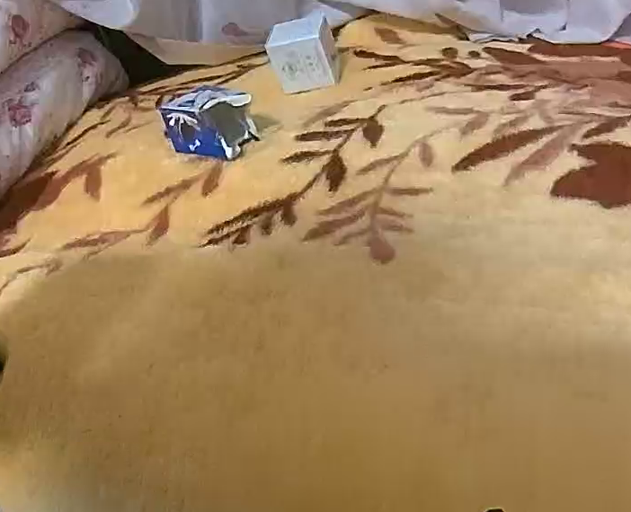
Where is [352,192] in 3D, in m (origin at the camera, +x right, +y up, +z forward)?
(0.026, 0.045, 0.384)

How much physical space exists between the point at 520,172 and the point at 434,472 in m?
0.26

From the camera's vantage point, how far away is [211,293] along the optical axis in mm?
288

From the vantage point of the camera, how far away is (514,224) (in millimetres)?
320

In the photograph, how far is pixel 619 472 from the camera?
15.4 centimetres

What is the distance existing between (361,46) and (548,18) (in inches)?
9.25

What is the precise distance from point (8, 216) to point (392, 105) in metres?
0.40

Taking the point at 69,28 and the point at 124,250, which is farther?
the point at 69,28

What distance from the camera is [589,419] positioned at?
0.571 feet

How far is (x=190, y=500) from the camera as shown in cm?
19.4

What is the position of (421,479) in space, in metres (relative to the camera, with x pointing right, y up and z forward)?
(0.037, -0.073, 0.172)

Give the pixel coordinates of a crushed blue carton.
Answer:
[207,123]

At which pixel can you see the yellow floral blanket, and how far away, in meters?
[436,364], 0.210 meters

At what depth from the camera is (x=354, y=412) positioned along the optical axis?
7.80 inches

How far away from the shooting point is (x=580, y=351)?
0.662ft

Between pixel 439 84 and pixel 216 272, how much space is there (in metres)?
0.33

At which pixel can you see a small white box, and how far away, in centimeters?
(301,56), 54.6 centimeters

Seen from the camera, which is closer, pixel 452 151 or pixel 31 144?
pixel 452 151

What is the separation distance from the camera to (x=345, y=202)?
37.6cm
